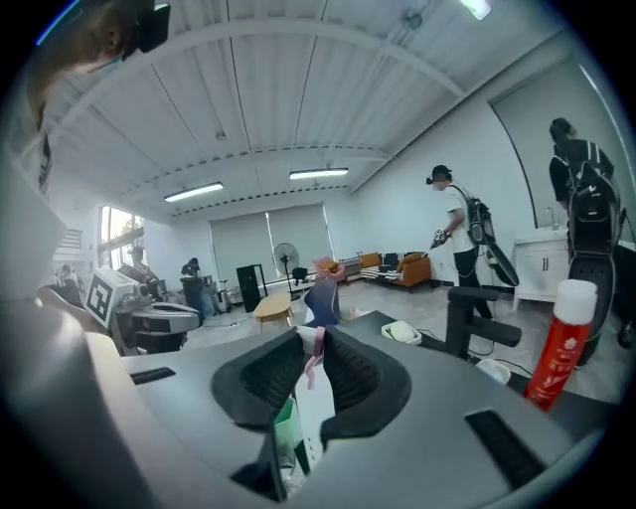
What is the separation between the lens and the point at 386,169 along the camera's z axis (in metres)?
3.06

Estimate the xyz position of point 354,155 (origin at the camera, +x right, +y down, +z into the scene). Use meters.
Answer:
(0.747, -1.845, 2.544)

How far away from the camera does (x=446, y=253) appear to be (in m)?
2.08

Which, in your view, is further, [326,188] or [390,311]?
[326,188]

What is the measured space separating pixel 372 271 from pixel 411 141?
2.86 m

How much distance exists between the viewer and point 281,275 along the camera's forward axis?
418.9cm

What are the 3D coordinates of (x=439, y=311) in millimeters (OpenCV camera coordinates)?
(1596, 768, 1527)

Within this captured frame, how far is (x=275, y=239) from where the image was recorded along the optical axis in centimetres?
420.4

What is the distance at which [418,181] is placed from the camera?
7.706ft

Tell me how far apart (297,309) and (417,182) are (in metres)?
3.41

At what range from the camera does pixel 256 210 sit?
13.288 ft

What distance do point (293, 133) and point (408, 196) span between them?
2.44 metres

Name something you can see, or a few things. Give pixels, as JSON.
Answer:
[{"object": "toothbrush", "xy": [310, 360]}]

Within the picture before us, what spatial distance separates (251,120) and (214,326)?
11.664ft

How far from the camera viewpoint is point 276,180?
333.7 cm

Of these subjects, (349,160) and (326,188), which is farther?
(326,188)

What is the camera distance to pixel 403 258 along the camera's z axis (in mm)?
2426

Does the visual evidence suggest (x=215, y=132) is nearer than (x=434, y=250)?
Yes
